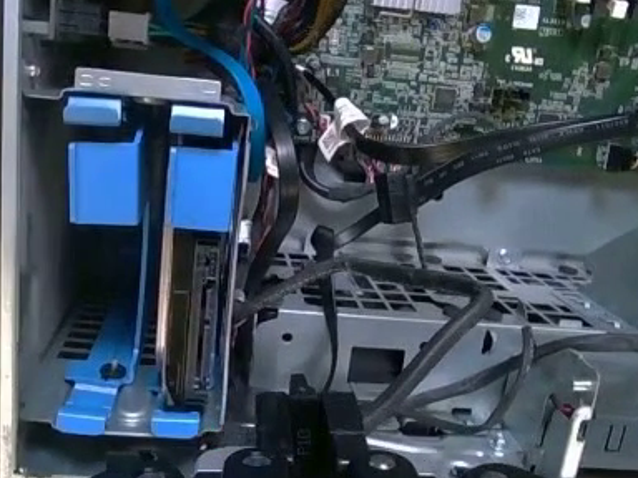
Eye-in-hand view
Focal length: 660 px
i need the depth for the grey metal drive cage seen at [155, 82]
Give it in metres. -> around 0.193 metres
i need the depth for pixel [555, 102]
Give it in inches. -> around 14.0 inches
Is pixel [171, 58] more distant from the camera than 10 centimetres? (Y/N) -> Y
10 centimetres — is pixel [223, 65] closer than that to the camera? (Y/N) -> N
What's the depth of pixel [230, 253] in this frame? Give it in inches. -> around 8.7 inches
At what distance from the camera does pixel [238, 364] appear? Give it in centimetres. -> around 28.2 centimetres
